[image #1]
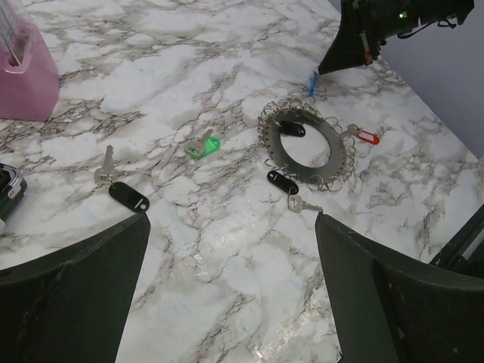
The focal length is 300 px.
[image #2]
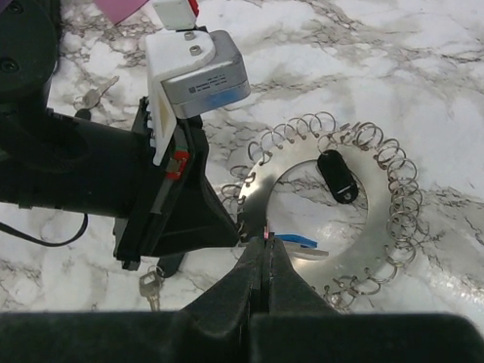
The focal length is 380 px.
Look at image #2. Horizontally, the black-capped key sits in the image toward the right.
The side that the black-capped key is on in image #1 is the left.
